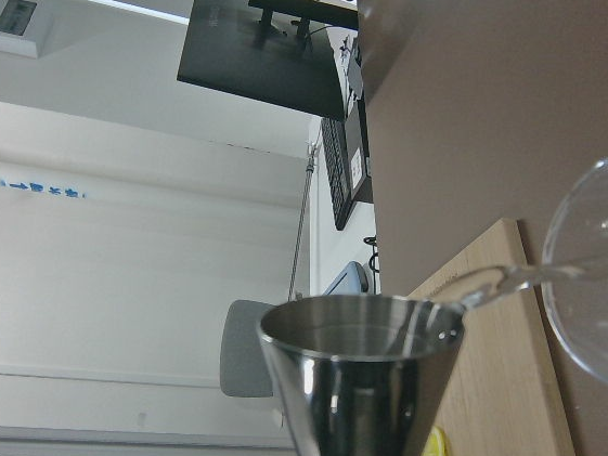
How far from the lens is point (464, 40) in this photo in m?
0.62

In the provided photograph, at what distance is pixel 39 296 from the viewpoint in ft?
8.13

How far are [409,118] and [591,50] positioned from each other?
13.52 inches

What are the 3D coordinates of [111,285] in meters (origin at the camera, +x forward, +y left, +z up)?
(2.603, 0.988, -0.295)

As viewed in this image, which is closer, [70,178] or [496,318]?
[496,318]

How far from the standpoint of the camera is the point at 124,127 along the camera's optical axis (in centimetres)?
232.8

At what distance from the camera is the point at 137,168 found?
2511 millimetres

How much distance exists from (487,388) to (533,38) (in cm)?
33.7

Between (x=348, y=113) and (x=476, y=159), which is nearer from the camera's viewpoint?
(x=476, y=159)

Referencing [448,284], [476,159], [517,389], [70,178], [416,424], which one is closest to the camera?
[416,424]

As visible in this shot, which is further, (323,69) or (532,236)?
(323,69)

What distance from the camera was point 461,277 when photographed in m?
0.49

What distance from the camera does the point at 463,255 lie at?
521mm

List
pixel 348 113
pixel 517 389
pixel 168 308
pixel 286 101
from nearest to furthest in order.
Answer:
pixel 517 389, pixel 286 101, pixel 348 113, pixel 168 308

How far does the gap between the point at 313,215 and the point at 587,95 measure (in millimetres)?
1202

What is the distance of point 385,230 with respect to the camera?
770mm

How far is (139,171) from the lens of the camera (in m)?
2.53

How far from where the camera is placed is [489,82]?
1.806ft

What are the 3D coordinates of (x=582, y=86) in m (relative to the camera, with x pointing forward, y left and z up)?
(0.416, -0.233, 0.119)

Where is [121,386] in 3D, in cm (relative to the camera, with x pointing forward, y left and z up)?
(238.6, 85.6, -74.5)

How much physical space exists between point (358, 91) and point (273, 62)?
0.23 meters

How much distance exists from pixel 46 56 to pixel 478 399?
2576 mm

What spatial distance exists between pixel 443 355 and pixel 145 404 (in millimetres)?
2410
